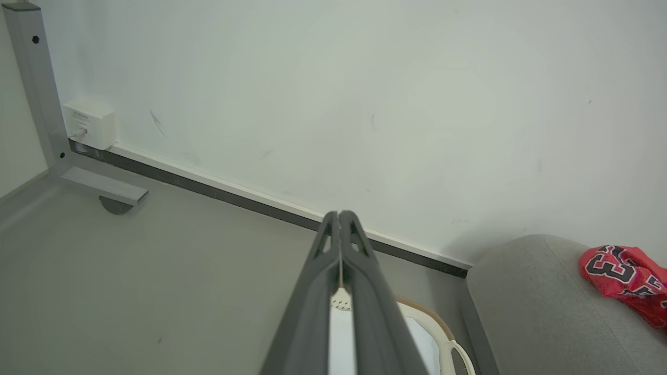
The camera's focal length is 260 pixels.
For this image, determine the depth of the basket seen at (434,330).
a. 0.506 m
b. 0.295 m
-> a.
Please tell me the depth of the spot at pixel (596,265) as seen from the camera.
a. 0.313 m
b. 0.631 m
c. 0.444 m
d. 0.896 m
-> c.
The basket seen at (434,330) to the spot at pixel (85,65), how far?
a. 0.929 m
b. 0.602 m
c. 0.253 m
d. 0.390 m
-> a.
Estimate the camera's range to the spot at pixel (85,65).
a. 0.517 m
b. 0.365 m
-> a.
Check which of the spot at pixel (372,224) and the spot at pixel (132,224) is farther from the camera.
a. the spot at pixel (132,224)
b. the spot at pixel (372,224)
-> b.
closer to camera: the spot at pixel (148,266) or the spot at pixel (431,195)?
a. the spot at pixel (431,195)
b. the spot at pixel (148,266)
-> b.
